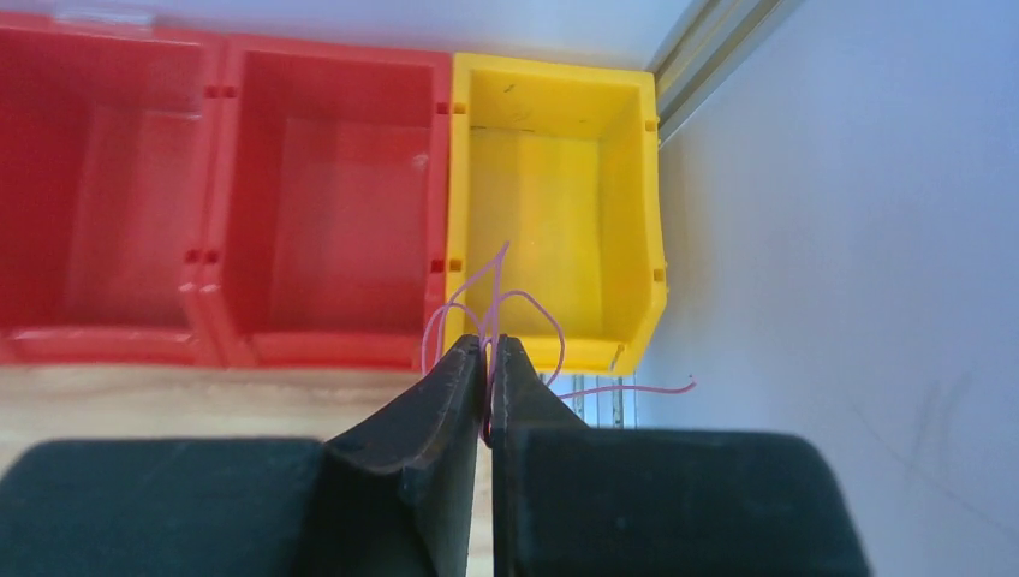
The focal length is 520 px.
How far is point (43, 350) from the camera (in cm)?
27.6
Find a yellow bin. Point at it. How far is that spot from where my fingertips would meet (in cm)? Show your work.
Where the fingertips would meet: pixel (483, 348), depth ≈ 14.9 cm
Yellow bin: pixel (555, 87), depth ≈ 31.0 cm
Ahead = object depth - fingertip depth = 31.0 - 14.9 = 16.1 cm
Right of the fingertips ≈ 3.7 cm
Down from the fingertips ≈ -13.8 cm
Distance = √(ahead² + right² + down²) = √(16.1² + 3.7² + (-13.8)²) = 21.5 cm
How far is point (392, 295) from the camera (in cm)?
33.9
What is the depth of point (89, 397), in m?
0.310
